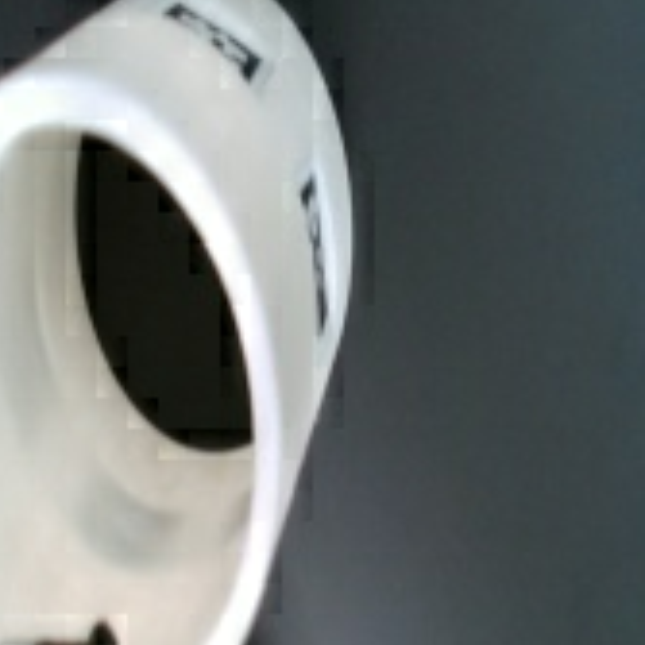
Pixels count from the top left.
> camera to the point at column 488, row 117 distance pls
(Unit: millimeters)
184 millimeters
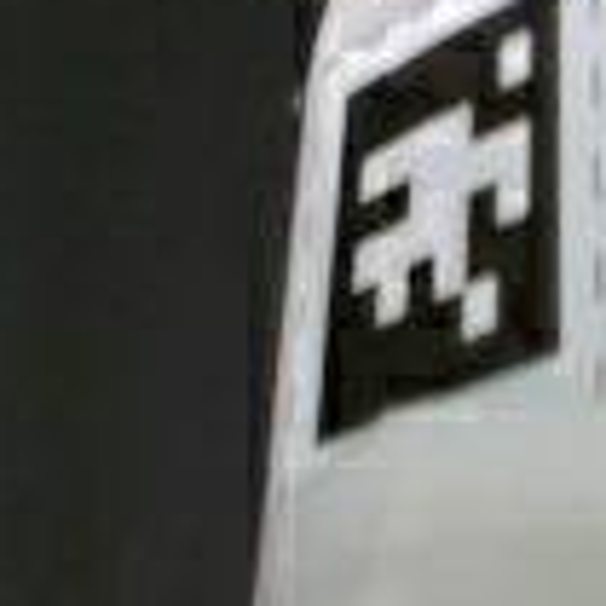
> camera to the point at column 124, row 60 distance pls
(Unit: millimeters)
237 millimeters
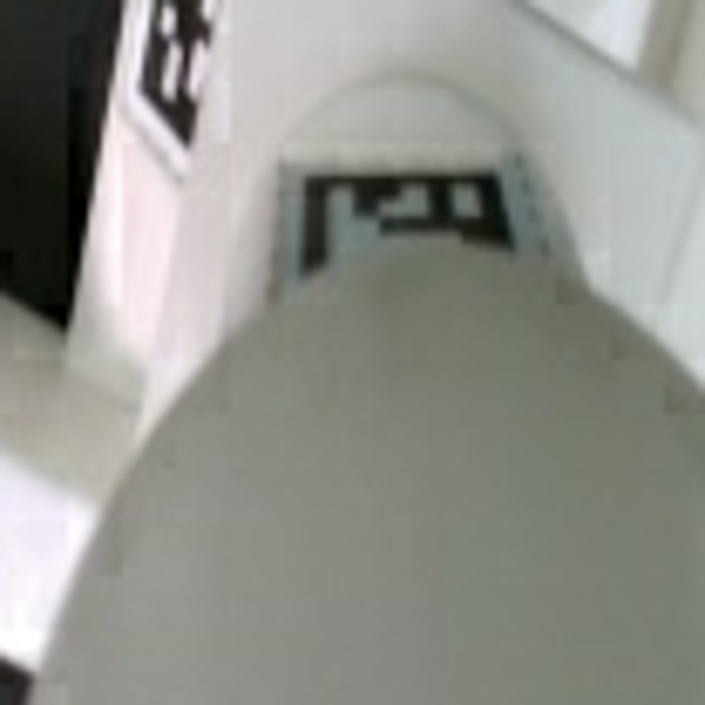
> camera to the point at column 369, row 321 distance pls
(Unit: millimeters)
64 millimeters
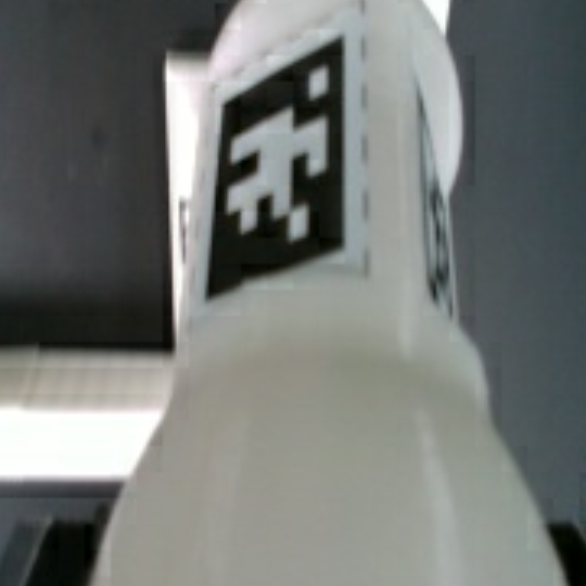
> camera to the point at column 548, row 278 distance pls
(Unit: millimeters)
275 millimeters
